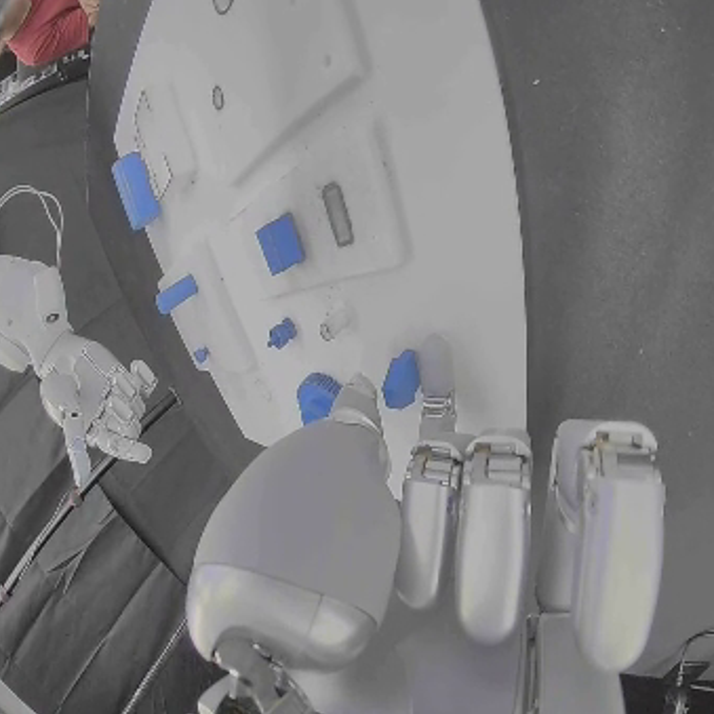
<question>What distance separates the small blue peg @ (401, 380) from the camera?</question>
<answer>14.3 centimetres</answer>
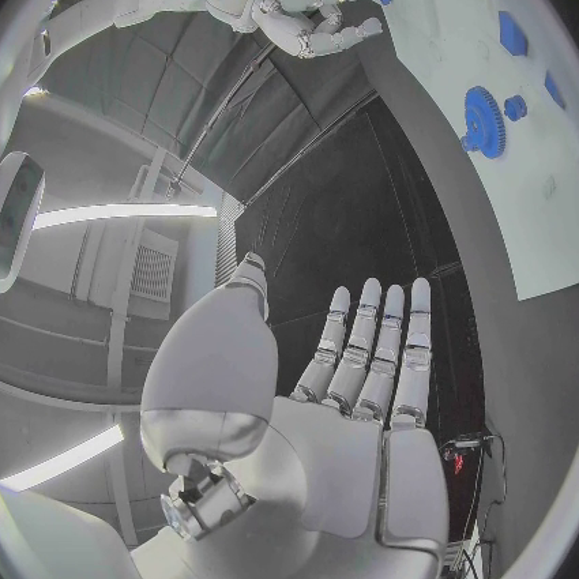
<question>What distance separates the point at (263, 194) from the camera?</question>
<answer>117.5 centimetres</answer>
